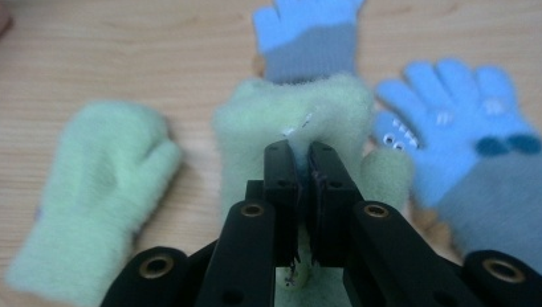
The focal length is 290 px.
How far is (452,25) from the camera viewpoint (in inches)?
8.16

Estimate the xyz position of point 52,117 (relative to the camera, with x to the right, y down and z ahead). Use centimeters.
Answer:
(-16.5, -2.8, 21.4)

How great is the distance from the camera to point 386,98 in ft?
0.570

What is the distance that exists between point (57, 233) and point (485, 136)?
0.223 meters

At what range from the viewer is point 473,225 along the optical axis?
0.126 metres

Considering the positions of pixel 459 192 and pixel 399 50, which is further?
pixel 399 50

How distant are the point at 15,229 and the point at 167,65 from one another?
0.147 metres

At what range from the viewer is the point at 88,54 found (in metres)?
0.249

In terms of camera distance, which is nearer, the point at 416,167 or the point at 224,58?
the point at 416,167

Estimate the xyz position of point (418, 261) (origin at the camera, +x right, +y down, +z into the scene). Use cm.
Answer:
(2.7, 2.0, 5.2)

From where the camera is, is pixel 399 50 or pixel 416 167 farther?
pixel 399 50

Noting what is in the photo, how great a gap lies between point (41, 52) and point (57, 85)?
0.193 ft

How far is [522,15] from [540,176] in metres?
0.141

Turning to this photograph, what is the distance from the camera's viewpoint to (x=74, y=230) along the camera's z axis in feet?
0.469

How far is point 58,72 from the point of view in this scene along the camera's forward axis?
0.241 m

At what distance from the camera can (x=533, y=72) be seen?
0.583 feet

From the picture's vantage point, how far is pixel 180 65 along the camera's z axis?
0.738ft

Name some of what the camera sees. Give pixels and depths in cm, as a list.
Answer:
- matching blue glove (457, 127): 15.2 cm
